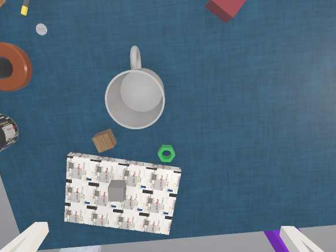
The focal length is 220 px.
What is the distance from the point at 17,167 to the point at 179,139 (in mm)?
363

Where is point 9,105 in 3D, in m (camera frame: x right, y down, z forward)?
(-0.324, -0.043, 0.429)

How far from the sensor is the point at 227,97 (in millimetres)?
438

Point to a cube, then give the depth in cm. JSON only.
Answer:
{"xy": [228, 0], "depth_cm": 34.5}

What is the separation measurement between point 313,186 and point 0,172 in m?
0.707

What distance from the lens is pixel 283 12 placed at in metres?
0.396

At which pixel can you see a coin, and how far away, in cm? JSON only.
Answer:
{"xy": [41, 28], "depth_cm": 38.9}

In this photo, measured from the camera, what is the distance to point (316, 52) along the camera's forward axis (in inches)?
16.46

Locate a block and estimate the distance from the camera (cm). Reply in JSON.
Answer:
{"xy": [104, 141], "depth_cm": 42.3}

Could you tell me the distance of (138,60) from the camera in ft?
1.252

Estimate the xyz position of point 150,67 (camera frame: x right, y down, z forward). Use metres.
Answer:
(-0.034, -0.116, 0.416)

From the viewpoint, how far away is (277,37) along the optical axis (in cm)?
40.8

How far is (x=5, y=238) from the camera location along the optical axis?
1659mm

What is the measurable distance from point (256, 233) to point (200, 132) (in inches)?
63.46

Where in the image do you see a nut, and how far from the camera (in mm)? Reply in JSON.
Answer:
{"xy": [166, 157], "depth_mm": 463}

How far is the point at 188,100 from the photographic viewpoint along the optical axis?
17.21 inches

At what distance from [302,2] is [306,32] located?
5.5 cm

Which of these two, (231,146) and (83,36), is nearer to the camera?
(83,36)

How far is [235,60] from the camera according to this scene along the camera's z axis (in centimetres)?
41.7

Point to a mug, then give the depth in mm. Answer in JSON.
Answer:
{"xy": [135, 95], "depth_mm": 427}

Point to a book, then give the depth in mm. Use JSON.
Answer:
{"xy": [141, 195], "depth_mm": 477}
